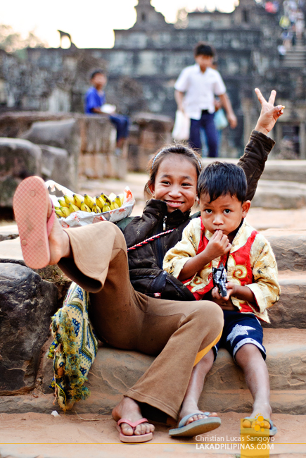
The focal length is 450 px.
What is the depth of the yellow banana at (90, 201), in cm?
224.9
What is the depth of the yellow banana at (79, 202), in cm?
223.0
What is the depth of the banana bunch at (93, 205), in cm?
224.8
